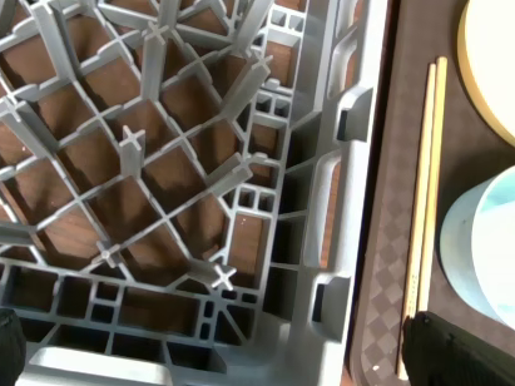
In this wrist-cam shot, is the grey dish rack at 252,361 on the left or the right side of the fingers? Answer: right
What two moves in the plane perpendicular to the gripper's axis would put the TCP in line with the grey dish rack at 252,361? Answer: right: 25 mm, down: 113 mm
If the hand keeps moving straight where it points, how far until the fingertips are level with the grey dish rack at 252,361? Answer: 91 mm
